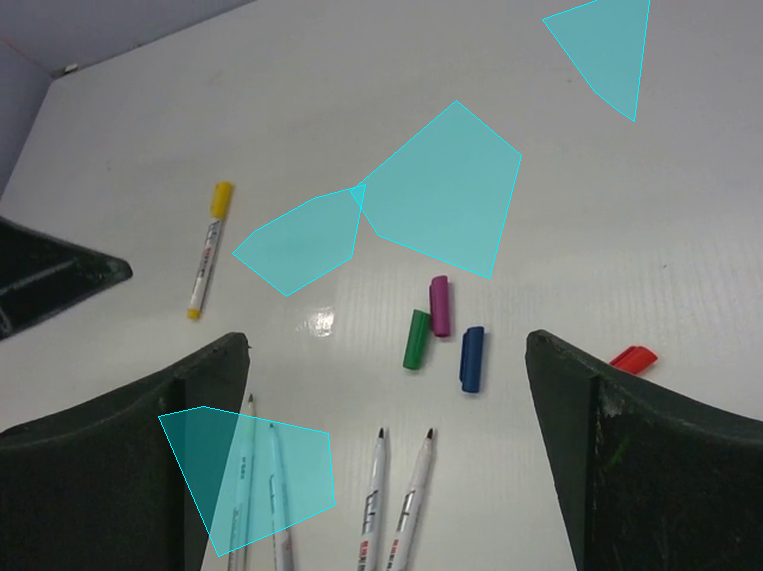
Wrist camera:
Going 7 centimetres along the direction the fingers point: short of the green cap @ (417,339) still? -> Yes.
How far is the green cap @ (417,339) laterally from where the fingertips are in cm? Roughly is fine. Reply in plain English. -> Measured left/right from the fingertips, the green cap @ (417,339) sits 2 centimetres right.
